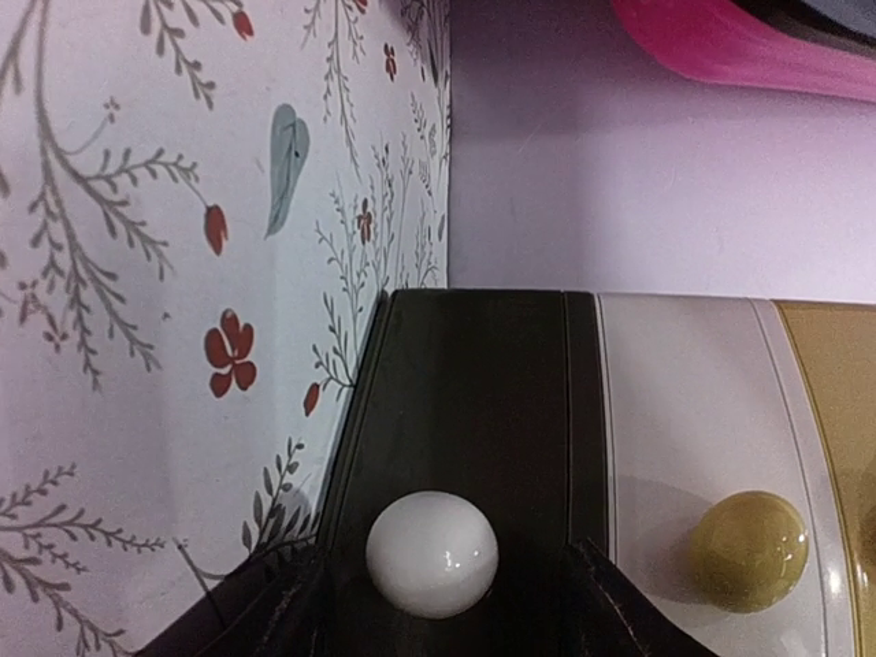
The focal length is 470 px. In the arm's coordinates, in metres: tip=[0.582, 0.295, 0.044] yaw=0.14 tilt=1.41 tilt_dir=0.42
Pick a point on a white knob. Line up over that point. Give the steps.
White knob: at (431, 555)
Spot straight below the gripper: (446, 563)
Offset right in the image ≈ -0.007 m
Offset up in the image ≈ 0.008 m
Image right, in the arm's axes = (cos(yaw), sin(yaw)) = (cos(0.14), sin(0.14)) = (0.990, 0.140)
Image up, in the arm's axes = (-sin(yaw), cos(yaw)) = (-0.140, 0.990)
Move = offset right × image right + offset up × image up = -0.007 × (0.990, 0.140) + 0.008 × (-0.140, 0.990) = (-0.008, 0.007) m
Target = tip + move = (0.582, 0.295) + (-0.008, 0.007) = (0.574, 0.302) m
Distance to move = √((-0.008)² + 0.007²) = 0.011 m
Lined up before the move (within 0.02 m)? 0.011 < 0.02, so yes
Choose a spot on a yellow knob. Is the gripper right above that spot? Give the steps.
Yellow knob: at (746, 552)
Spot straight below the gripper: (446, 563)
Offset right in the image ≈ -0.007 m (measured parallel to the ground, though from here the point appears right of the landing spot)
Offset up in the image ≈ 0.007 m
Image right, in the arm's axes = (cos(yaw), sin(yaw)) = (cos(0.14), sin(0.14)) = (0.990, 0.140)
Image up, in the arm's axes = (-sin(yaw), cos(yaw)) = (-0.140, 0.990)
Move = offset right × image right + offset up × image up = -0.007 × (0.990, 0.140) + 0.007 × (-0.140, 0.990) = (-0.008, 0.006) m
Target = tip + move = (0.582, 0.295) + (-0.008, 0.006) = (0.574, 0.301) m
Distance to move = √((-0.008)² + 0.006²) = 0.010 m
Lined up (within 0.02 m)? 0.010 < 0.02, so yes
